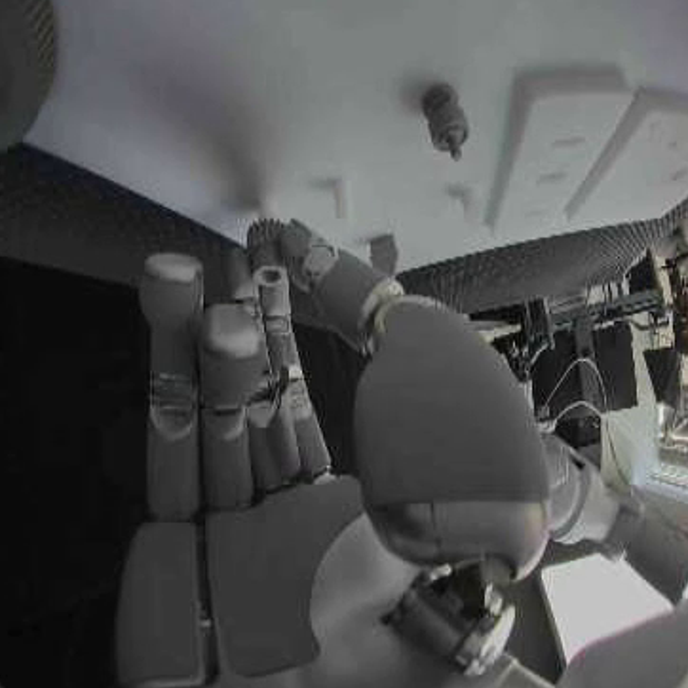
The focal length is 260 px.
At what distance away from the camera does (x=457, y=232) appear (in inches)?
6.95

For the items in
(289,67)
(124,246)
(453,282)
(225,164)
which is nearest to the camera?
(289,67)

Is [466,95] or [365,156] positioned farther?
[365,156]

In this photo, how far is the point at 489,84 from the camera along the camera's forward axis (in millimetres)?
63

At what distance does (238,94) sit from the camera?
62mm

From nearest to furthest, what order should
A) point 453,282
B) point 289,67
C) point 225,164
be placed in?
point 289,67, point 225,164, point 453,282

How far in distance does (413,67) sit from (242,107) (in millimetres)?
57

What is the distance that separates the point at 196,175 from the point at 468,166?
0.419 ft

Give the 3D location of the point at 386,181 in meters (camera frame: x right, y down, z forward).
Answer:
(0.022, -0.065, 0.116)

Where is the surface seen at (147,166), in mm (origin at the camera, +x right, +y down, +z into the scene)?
(-81, -58, 76)

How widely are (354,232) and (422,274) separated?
137 mm

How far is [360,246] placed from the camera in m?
0.18

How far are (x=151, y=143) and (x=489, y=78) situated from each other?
0.12 metres

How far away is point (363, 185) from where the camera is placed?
118mm

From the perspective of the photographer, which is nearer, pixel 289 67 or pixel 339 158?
pixel 289 67

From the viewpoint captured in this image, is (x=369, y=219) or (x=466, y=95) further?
(x=369, y=219)

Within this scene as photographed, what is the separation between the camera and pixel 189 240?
14.1cm

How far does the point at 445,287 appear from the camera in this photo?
338 millimetres

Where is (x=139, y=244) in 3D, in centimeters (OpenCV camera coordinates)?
(-13.2, -5.1, 12.8)

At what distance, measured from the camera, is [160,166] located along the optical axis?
7.8 centimetres

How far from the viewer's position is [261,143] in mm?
84

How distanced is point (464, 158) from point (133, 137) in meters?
0.14
